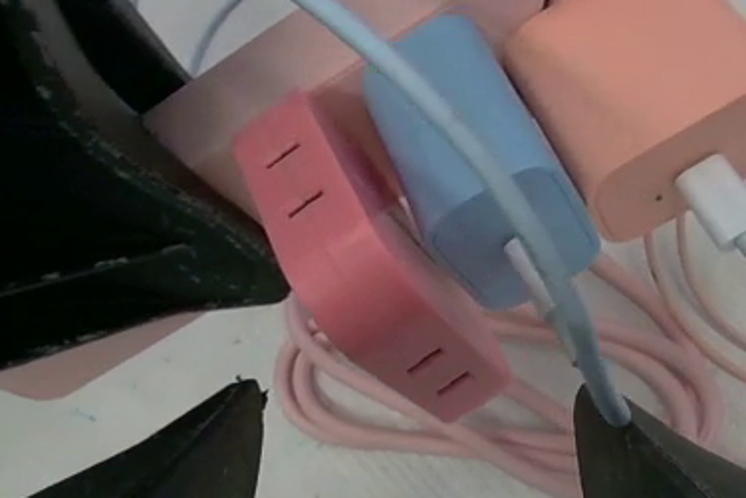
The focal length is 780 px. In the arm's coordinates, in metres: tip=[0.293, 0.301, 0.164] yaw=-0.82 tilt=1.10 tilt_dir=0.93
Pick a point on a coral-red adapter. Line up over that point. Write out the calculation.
Coral-red adapter: pixel (360, 266)
Going straight down, the gripper lands at: (417, 401)
Offset right in the image ≈ 0.004 m
Offset up in the image ≈ 0.017 m
Image right, in the arm's axes = (cos(yaw), sin(yaw)) = (cos(-0.82), sin(-0.82)) = (0.682, -0.731)
Image up, in the arm's axes = (-sin(yaw), cos(yaw)) = (0.731, 0.682)
Move = offset right × image right + offset up × image up = 0.004 × (0.682, -0.731) + 0.017 × (0.731, 0.682) = (0.015, 0.009) m
Goal = tip + move = (0.293, 0.301) + (0.015, 0.009) = (0.308, 0.310) m
Length of the move = √(0.015² + 0.009²) = 0.017 m
Lined up to begin with (within 0.02 m)? 0.017 < 0.02, so yes
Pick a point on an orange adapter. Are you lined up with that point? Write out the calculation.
Orange adapter: pixel (647, 88)
Going straight down, the gripper lands at: (417, 401)
Offset right in the image ≈ 0.046 m
Offset up in the image ≈ 0.053 m
Image right, in the arm's axes = (cos(yaw), sin(yaw)) = (cos(-0.82), sin(-0.82)) = (0.682, -0.731)
Image up, in the arm's axes = (-sin(yaw), cos(yaw)) = (0.731, 0.682)
Move = offset right × image right + offset up × image up = 0.046 × (0.682, -0.731) + 0.053 × (0.731, 0.682) = (0.070, 0.003) m
Goal = tip + move = (0.293, 0.301) + (0.070, 0.003) = (0.363, 0.304) m
Length of the move = √(0.070² + 0.003²) = 0.070 m
Lined up (within 0.02 m)? 0.070 ≥ 0.02, so no
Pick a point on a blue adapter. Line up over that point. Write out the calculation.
Blue adapter: pixel (479, 187)
Going straight down, the gripper lands at: (417, 401)
Offset right in the image ≈ 0.020 m
Offset up in the image ≈ 0.032 m
Image right, in the arm's axes = (cos(yaw), sin(yaw)) = (cos(-0.82), sin(-0.82)) = (0.682, -0.731)
Image up, in the arm's axes = (-sin(yaw), cos(yaw)) = (0.731, 0.682)
Move = offset right × image right + offset up × image up = 0.020 × (0.682, -0.731) + 0.032 × (0.731, 0.682) = (0.037, 0.007) m
Goal = tip + move = (0.293, 0.301) + (0.037, 0.007) = (0.330, 0.308) m
Length of the move = √(0.037² + 0.007²) = 0.038 m
Lined up to begin with (within 0.02 m)? 0.038 ≥ 0.02, so no
